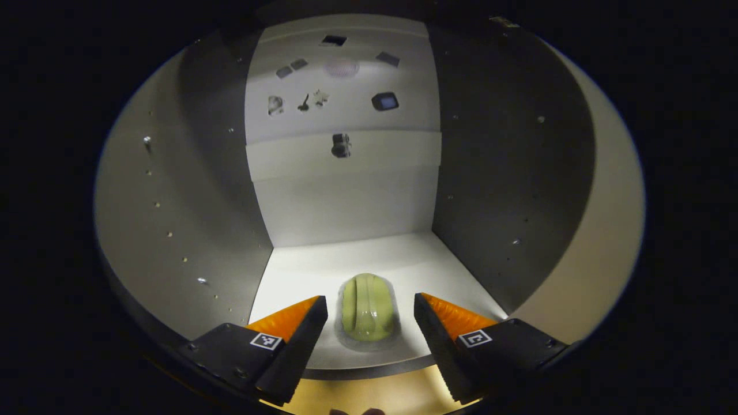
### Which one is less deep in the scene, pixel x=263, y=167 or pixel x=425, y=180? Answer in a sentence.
The nearer one is pixel x=263, y=167.

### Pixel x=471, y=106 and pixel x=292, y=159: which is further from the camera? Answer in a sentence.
Pixel x=292, y=159 is deeper.

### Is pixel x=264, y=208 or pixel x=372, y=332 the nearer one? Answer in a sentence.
That would be pixel x=372, y=332.

